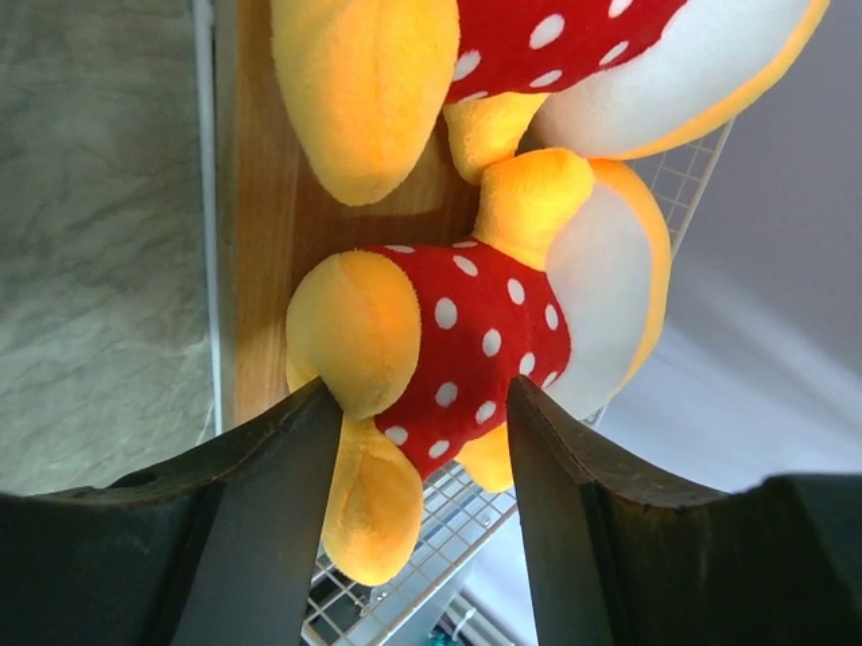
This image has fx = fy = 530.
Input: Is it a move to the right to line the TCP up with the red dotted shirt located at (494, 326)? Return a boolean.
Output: true
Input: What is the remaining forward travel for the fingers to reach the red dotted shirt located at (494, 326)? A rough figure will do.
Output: around 2 centimetres
